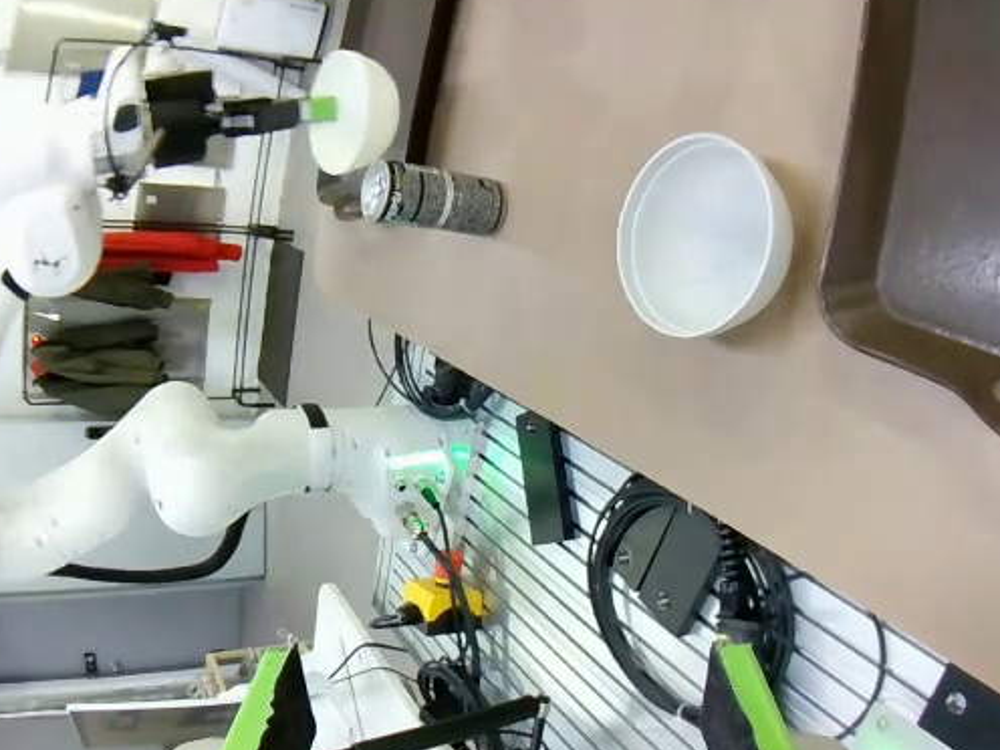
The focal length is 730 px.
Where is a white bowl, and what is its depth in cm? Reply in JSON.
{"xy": [706, 224], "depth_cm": 41.9}
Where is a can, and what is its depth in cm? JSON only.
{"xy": [406, 194], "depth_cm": 56.4}
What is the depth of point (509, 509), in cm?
87.4
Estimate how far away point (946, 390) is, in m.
0.301
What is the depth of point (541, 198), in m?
0.565
